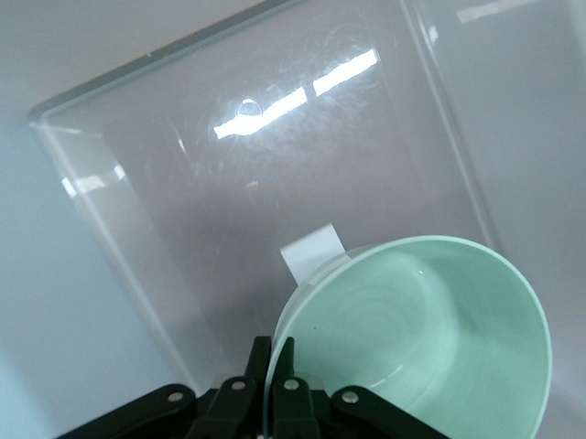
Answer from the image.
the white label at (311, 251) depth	0.217 metres
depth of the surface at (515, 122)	0.209 metres
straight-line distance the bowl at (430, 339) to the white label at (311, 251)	0.081 metres
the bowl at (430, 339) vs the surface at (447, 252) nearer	the surface at (447, 252)
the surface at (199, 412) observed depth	0.111 metres
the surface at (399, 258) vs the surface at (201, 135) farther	the surface at (201, 135)
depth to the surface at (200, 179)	0.207 metres
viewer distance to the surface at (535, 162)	0.213 metres
